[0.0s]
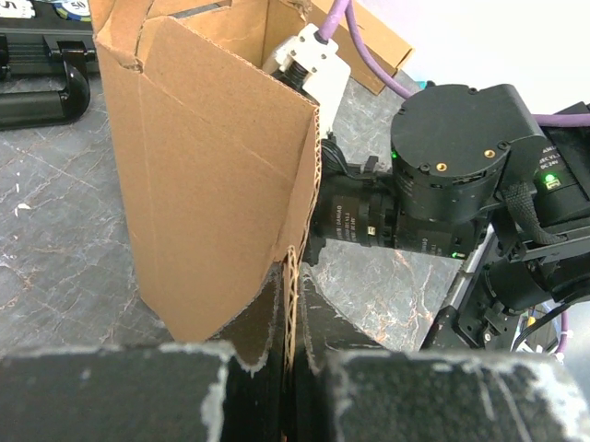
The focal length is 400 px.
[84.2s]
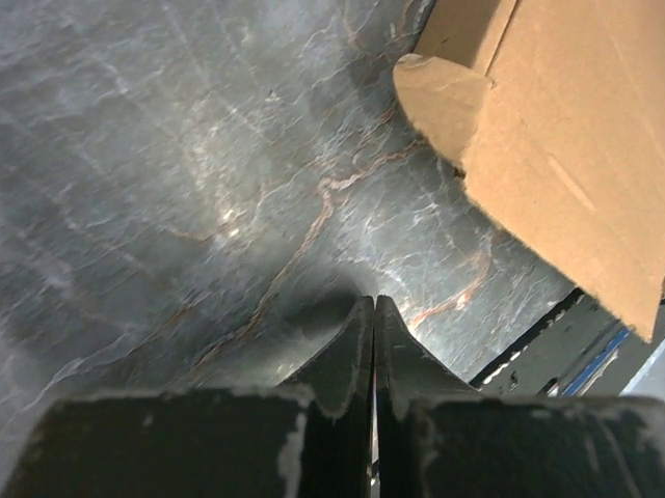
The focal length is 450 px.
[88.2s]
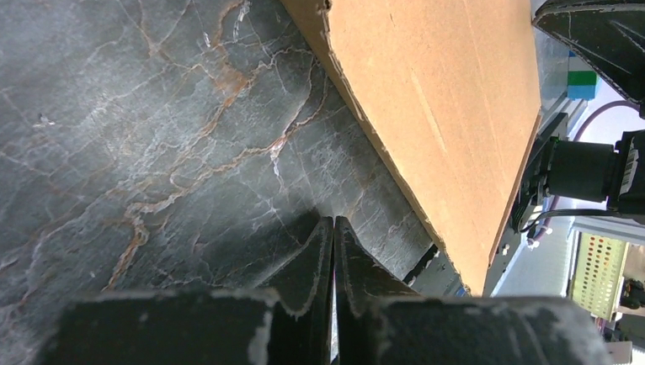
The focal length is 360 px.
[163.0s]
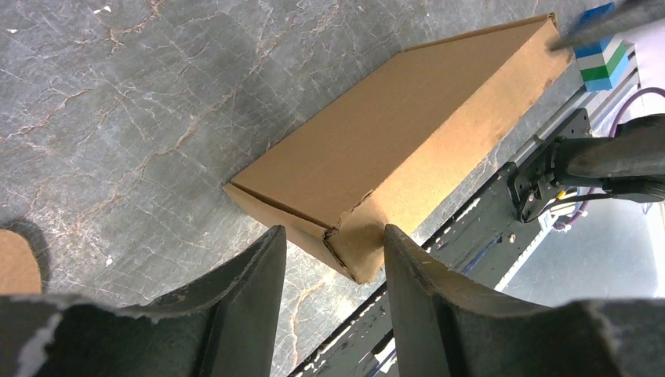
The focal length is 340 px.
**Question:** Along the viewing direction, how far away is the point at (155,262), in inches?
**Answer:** 8.8in

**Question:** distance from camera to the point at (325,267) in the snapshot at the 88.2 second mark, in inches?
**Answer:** 3.7in

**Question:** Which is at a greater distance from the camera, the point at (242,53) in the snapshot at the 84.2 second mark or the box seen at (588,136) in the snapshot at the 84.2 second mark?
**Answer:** the box seen at (588,136) in the snapshot at the 84.2 second mark

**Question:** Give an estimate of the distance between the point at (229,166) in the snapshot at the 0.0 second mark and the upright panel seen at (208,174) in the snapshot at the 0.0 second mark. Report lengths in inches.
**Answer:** 0.6in

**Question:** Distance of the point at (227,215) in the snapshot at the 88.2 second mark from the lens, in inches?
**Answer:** 4.6in

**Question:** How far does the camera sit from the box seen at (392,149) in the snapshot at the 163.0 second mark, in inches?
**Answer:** 6.5in

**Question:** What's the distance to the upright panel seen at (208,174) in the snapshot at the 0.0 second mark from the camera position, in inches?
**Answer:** 6.8in

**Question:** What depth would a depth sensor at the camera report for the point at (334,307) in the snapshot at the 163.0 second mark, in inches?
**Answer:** 11.7in

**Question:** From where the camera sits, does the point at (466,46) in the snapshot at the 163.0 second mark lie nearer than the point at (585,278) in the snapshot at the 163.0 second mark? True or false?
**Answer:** true

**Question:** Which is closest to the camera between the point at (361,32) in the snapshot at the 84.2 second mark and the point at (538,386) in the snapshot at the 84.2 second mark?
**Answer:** the point at (361,32) in the snapshot at the 84.2 second mark

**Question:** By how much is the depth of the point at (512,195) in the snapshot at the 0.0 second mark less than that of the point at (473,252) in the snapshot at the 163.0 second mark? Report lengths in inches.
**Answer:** 6.6in

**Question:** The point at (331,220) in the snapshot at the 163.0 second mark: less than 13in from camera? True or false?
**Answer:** true

